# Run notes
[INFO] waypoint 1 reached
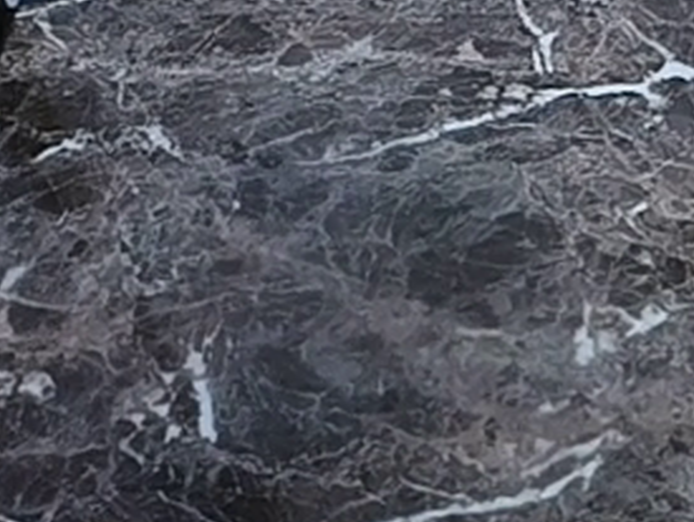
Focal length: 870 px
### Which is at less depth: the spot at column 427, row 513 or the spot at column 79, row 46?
The spot at column 427, row 513

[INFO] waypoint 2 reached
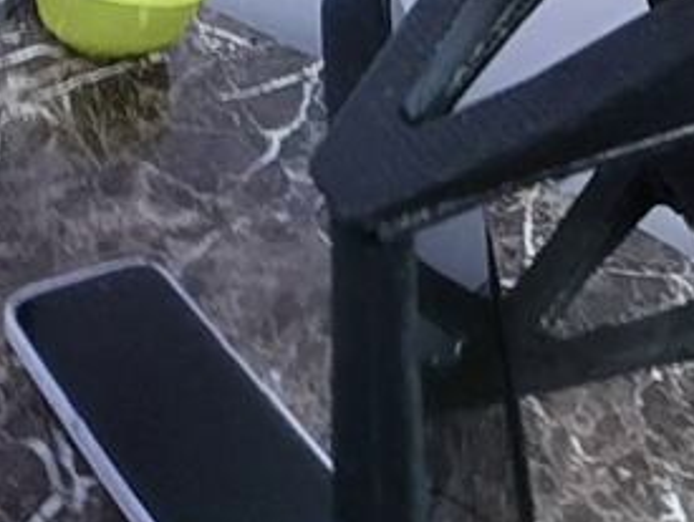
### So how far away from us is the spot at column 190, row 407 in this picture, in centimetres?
31.4 cm

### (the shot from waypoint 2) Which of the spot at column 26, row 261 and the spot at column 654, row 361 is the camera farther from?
The spot at column 26, row 261

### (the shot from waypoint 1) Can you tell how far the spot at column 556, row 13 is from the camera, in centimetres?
43.2 cm

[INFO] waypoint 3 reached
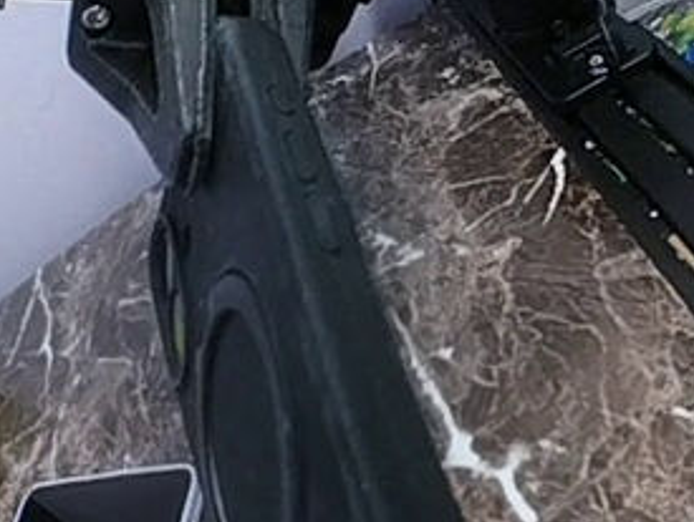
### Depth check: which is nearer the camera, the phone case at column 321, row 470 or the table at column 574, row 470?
The phone case

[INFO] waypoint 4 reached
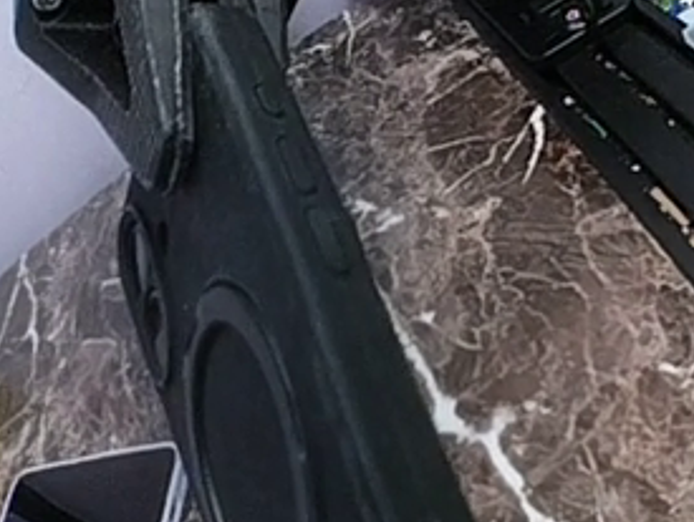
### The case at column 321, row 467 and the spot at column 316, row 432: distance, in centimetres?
0.4 cm

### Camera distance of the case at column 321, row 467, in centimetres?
10.4 cm

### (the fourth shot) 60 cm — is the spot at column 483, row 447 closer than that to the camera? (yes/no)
Yes

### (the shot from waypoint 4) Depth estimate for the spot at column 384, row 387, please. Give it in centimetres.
10.0 cm

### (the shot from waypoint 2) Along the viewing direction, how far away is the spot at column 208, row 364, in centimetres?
33.4 cm

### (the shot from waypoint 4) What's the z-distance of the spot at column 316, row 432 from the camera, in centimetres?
10.6 cm

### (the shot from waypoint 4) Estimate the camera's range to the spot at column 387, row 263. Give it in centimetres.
43.0 cm

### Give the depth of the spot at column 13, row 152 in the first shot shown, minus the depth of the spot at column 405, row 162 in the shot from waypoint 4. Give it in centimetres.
-7.2 cm

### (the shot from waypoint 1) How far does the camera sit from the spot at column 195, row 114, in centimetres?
40.9 cm

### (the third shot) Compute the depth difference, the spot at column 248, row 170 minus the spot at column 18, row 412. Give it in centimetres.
-45.9 cm

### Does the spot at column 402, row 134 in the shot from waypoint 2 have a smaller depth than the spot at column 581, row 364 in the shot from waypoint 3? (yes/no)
Yes

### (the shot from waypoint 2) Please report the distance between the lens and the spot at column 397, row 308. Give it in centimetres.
11.2 cm

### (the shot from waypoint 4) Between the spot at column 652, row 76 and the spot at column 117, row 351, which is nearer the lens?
The spot at column 652, row 76

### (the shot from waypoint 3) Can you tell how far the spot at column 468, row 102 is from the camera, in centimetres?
53.6 cm

